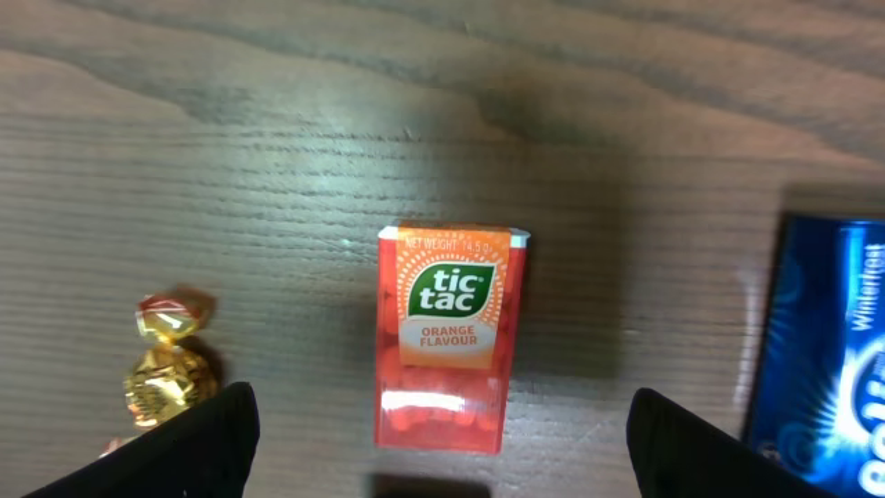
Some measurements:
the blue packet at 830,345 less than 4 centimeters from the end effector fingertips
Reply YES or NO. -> NO
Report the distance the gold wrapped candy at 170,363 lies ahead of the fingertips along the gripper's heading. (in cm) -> 2.3 centimeters
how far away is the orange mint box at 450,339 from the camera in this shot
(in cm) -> 12.0 centimeters
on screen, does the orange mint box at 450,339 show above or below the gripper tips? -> above
